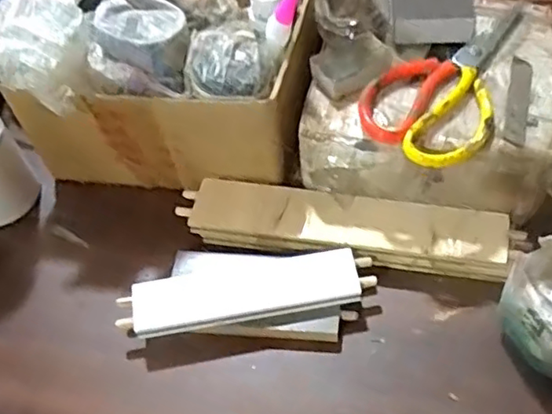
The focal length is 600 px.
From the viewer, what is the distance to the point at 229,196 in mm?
574

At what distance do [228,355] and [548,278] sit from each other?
0.274 meters

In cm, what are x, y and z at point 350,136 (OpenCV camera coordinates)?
(6.4, -5.5, 52.1)

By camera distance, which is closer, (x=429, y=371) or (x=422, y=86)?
(x=429, y=371)

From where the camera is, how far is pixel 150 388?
0.499 meters

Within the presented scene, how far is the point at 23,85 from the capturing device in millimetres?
520

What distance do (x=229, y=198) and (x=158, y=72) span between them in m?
0.120

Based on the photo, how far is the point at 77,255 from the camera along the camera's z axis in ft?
1.891

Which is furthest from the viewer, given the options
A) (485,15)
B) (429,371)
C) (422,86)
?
(485,15)

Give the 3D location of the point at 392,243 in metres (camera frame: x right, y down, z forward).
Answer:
(0.104, 0.034, 0.525)

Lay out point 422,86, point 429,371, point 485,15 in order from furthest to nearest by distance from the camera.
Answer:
point 485,15
point 422,86
point 429,371

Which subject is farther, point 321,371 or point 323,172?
point 323,172

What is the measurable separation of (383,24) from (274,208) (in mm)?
189

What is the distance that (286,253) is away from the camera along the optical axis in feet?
1.798

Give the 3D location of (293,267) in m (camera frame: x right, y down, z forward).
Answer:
(0.016, 0.056, 0.534)

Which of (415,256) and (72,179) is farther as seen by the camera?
(72,179)

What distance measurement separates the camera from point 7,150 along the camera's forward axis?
57.6cm

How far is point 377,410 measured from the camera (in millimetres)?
466

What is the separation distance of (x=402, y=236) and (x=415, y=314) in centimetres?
6.9

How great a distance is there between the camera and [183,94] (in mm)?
529

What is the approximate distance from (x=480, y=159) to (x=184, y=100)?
24.8cm

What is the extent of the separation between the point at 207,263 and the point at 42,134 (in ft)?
0.590

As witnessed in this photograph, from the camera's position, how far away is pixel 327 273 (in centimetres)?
51.8
